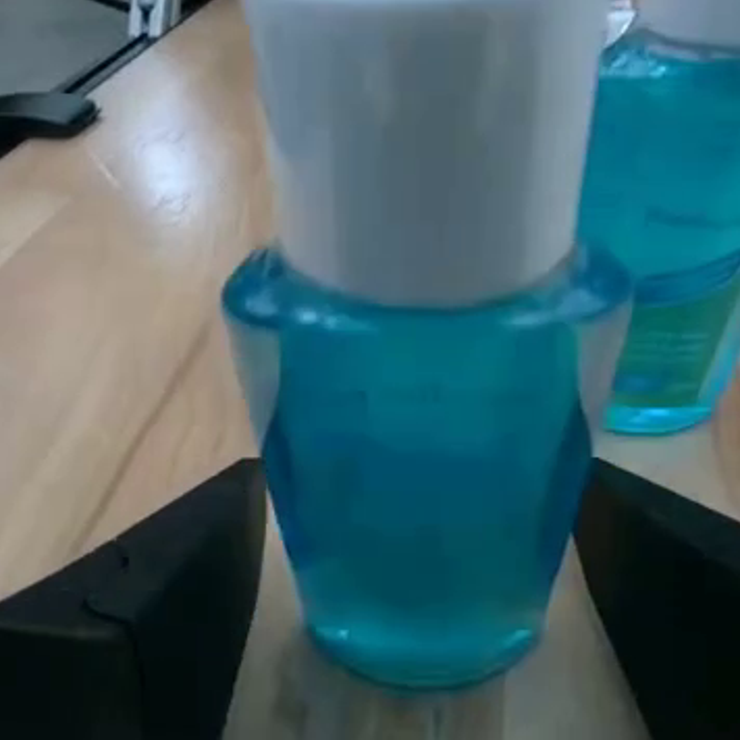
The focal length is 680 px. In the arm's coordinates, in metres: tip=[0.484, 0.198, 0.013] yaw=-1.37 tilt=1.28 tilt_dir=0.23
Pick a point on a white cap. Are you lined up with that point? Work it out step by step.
White cap: at (425, 159)
Going straight down, the gripper lands at: (418, 522)
Offset right in the picture ≈ 0.001 m
Offset up in the picture ≈ -0.026 m (measured parallel to the ground, though from here the point appears above the landing spot)
Picture right, in the arm's axes = (cos(yaw), sin(yaw)) = (cos(-1.37), sin(-1.37)) = (0.199, -0.980)
Picture up, in the arm's axes = (-sin(yaw), cos(yaw)) = (0.980, 0.199)
Move = offset right × picture right + offset up × picture up = 0.001 × (0.199, -0.980) + (-0.026) × (0.980, 0.199) = (-0.025, -0.006) m
Target = tip + move = (0.484, 0.198) + (-0.025, -0.006) = (0.459, 0.192) m
Length of the move = √((-0.025)² + (-0.006)²) = 0.026 m
Lined up (within 0.02 m)? 0.026 ≥ 0.02, so no
